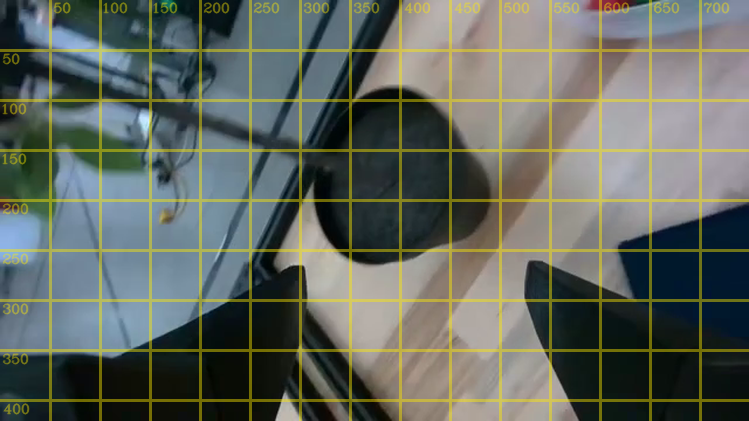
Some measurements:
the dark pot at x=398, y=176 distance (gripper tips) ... 161 millimetres
